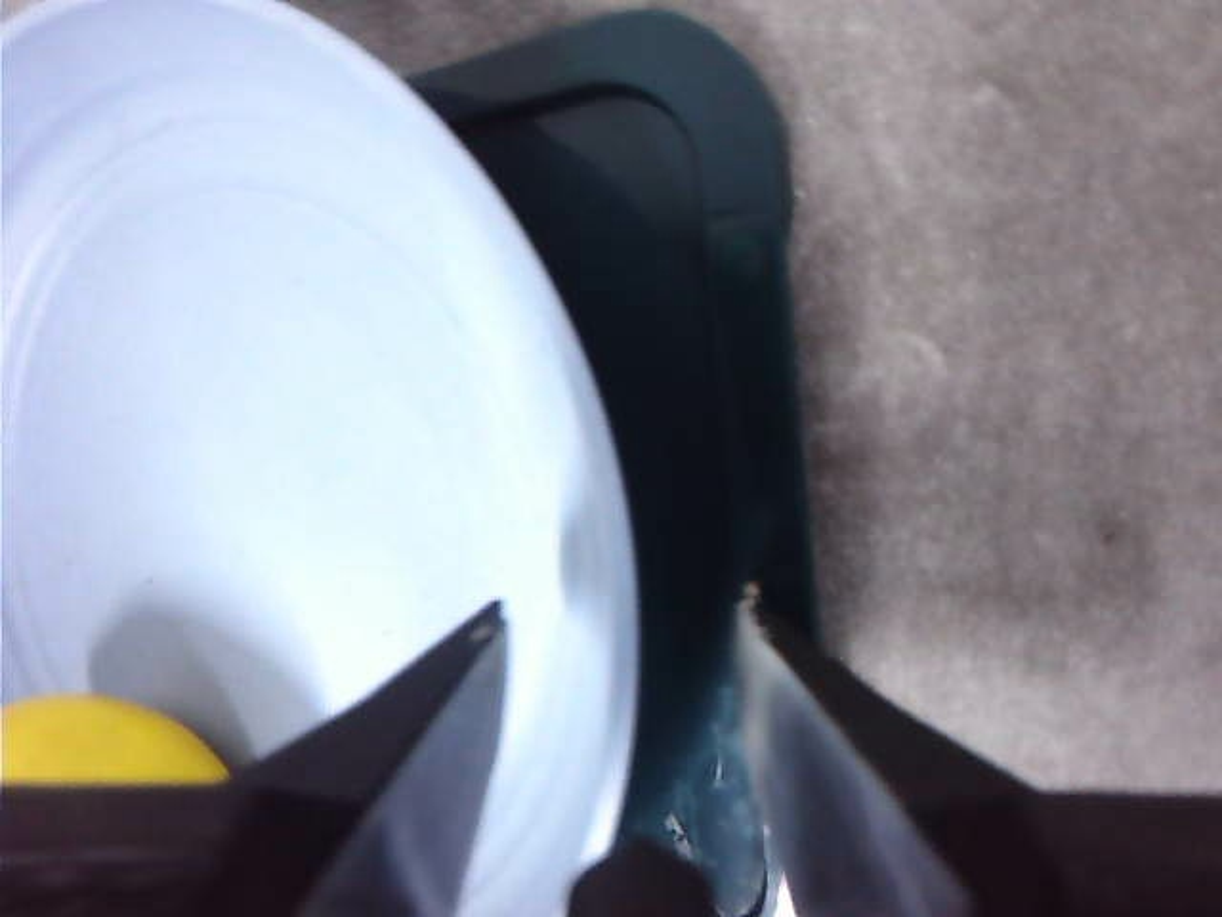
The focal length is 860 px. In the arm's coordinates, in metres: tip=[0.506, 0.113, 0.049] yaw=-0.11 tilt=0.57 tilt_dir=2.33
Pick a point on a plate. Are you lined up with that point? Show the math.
Plate: at (289, 383)
Spot straight below the gripper: (644, 656)
Error right in the picture: about -0.079 m
Error up in the picture: about 0.043 m
Picture right, in the arm's axes = (cos(yaw), sin(yaw)) = (cos(-0.11), sin(-0.11)) = (0.994, -0.110)
Picture up, in the arm's axes = (-sin(yaw), cos(yaw)) = (0.110, 0.994)
Move = error right * picture right + error up * picture up = -0.079 * (0.994, -0.110) + 0.043 * (0.110, 0.994) = (-0.074, 0.051) m
Goal = tip + move = (0.506, 0.113) + (-0.074, 0.051) = (0.432, 0.164) m
Distance to move = sqrt((-0.074)^2 + 0.051^2) = 0.090 m
Lined up (within 0.02 m)? 0.090 >= 0.02, so no
